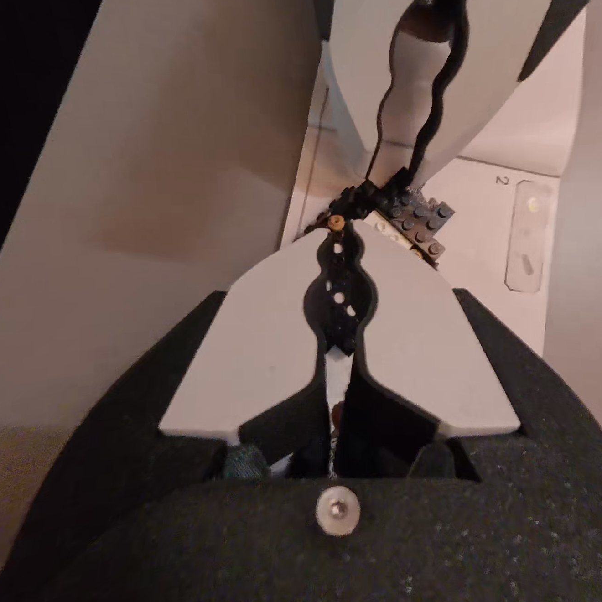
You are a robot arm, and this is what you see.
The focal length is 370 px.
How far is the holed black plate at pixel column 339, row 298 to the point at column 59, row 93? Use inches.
6.8
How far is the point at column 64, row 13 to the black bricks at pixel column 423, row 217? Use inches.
8.2
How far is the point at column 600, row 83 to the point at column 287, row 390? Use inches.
8.8
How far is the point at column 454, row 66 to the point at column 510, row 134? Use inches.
2.8
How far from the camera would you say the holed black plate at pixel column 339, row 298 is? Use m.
0.164
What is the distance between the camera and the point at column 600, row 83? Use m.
0.163
